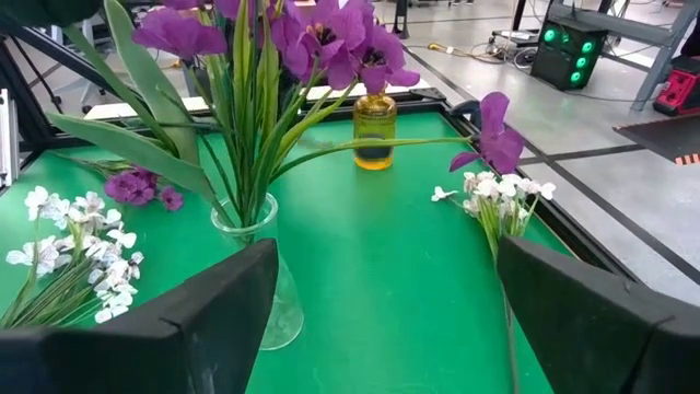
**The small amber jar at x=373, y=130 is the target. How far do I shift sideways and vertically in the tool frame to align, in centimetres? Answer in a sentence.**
The alignment correction needed for the small amber jar at x=373, y=130 in the gripper's own frame is 2.6 cm right and 4.0 cm down.

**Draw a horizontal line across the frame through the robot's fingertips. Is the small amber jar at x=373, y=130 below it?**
No.

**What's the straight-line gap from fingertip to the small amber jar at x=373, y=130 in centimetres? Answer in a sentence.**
The small amber jar at x=373, y=130 lies roughly 43.1 cm from the fingertips.

